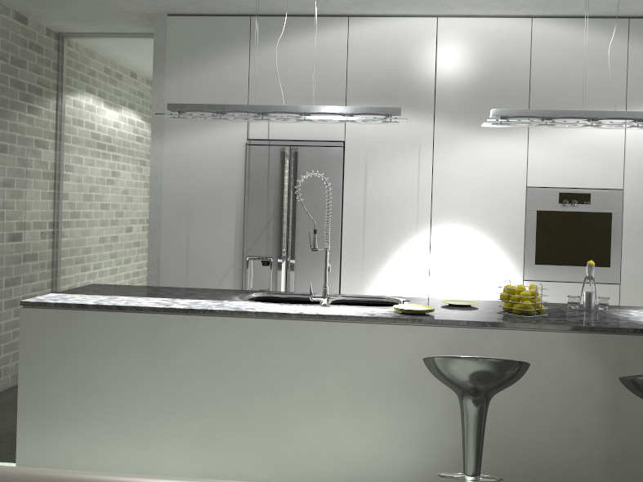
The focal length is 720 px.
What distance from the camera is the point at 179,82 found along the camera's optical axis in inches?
222

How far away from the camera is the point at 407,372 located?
3.63 metres

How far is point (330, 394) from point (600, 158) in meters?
2.94

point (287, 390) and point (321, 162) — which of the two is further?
point (321, 162)

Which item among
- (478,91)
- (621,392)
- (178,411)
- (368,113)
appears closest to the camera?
(621,392)

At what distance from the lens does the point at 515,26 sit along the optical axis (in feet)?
17.5

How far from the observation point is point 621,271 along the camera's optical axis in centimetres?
533

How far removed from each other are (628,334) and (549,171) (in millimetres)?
2098

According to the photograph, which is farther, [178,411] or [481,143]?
[481,143]

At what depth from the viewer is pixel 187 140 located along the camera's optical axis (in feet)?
18.5

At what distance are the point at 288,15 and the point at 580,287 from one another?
9.95ft

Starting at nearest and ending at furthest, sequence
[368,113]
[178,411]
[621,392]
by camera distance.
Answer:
[621,392], [178,411], [368,113]

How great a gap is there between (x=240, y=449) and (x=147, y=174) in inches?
130

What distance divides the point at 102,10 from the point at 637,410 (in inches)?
183

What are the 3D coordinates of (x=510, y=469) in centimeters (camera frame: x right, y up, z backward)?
(93, -112, -359)

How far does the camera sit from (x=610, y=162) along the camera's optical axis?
17.4 ft

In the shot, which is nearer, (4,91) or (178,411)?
(178,411)

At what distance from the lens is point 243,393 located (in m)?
3.73

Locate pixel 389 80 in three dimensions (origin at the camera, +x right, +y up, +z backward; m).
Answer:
(0.52, 1.22, -5.45)

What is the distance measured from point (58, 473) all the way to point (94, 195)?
458 centimetres

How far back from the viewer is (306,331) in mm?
3678

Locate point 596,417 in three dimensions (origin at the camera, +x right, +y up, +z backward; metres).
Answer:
(1.34, -0.86, -3.54)

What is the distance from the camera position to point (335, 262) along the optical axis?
217 inches
